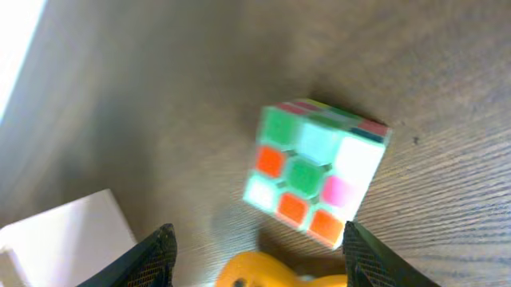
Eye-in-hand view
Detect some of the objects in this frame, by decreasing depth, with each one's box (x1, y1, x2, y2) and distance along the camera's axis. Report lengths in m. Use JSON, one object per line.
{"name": "white box", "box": [0, 190, 137, 287], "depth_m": 0.264}
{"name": "orange plastic object", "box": [277, 193, 308, 226], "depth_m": 0.131}
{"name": "orange plastic object", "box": [257, 146, 285, 178], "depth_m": 0.131}
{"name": "orange plastic object", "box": [309, 210, 344, 246], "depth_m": 0.124}
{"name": "colorful puzzle cube", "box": [244, 99, 391, 249], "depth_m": 0.119}

